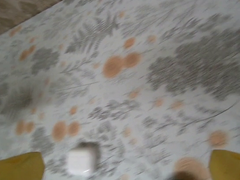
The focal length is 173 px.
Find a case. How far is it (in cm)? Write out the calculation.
Pixel: (81, 160)
Edges: (80, 175), (82, 147)
Apparent span = √((82 - 80)² + (175 - 147)²) = 28 px
Actual span ≈ 4.3 cm
Distance = focal length · actual span / apparent span = 173 · 4.3 / 28 = 26.6 cm
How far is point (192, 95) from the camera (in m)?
0.242
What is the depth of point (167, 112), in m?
0.253
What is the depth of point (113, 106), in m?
0.305
